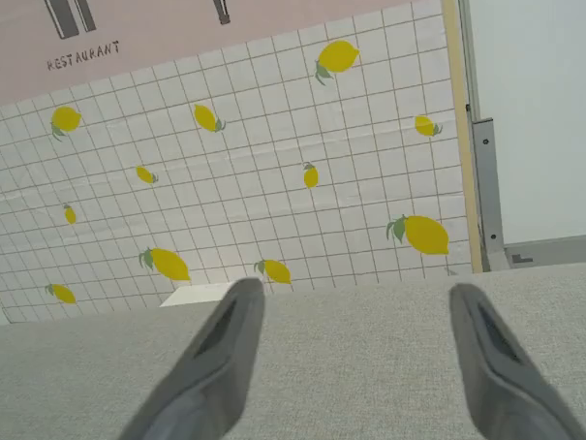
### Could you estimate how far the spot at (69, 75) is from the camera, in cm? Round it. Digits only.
94

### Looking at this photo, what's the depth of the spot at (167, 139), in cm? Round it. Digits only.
93

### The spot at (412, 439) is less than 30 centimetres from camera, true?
Yes

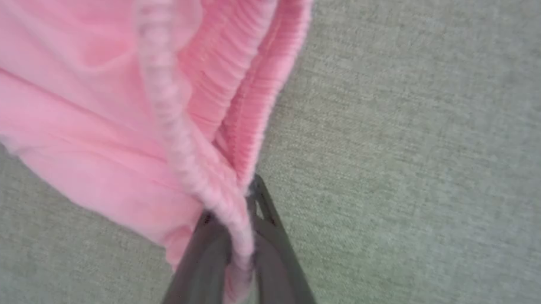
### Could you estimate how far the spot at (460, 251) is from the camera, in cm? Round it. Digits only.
11

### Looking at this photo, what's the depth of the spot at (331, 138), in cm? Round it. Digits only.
11

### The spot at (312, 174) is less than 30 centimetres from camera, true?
Yes

